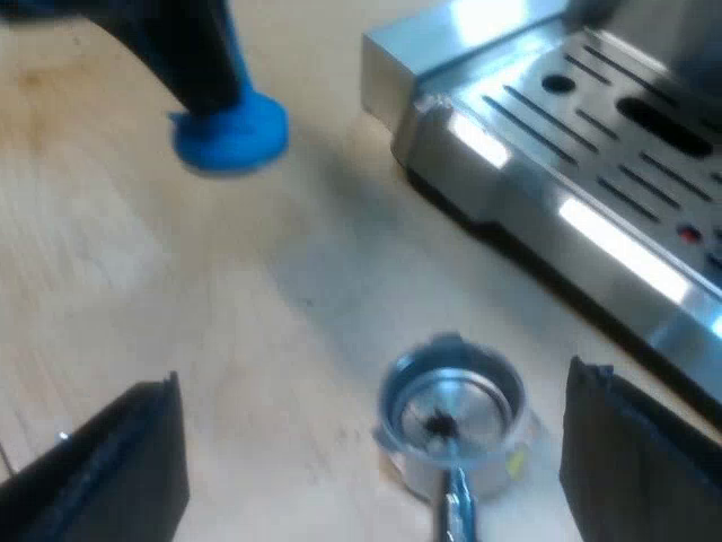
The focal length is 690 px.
Does point (348,388) lie beyond 0.8 meters of the camera? Answer in JSON. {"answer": false}
Does point (165,220) lie beyond 0.2 meters of the camera? Answer in JSON. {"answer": true}
Does point (238,142) lie beyond 0.5 meters of the camera? Answer in JSON. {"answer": false}
Does point (0,308) lie beyond 0.1 meters of the camera? Answer in JSON. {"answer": true}
Does point (94,101) lie beyond 0.3 meters of the camera? Answer in JSON. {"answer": true}
Does point (88,49) lie beyond 0.71 meters of the camera? Answer in JSON. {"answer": false}
